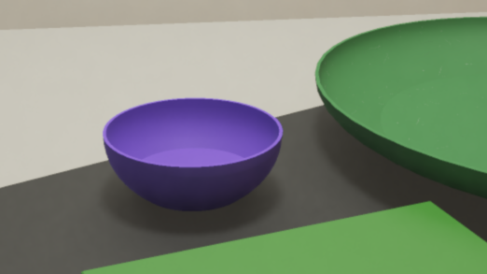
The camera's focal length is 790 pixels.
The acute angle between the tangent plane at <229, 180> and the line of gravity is 13°.
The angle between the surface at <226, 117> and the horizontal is 77°.
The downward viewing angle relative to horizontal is 23°.
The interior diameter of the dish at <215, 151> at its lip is 6 centimetres.
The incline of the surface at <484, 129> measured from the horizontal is 0°.
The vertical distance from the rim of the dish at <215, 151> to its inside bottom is 2 centimetres.
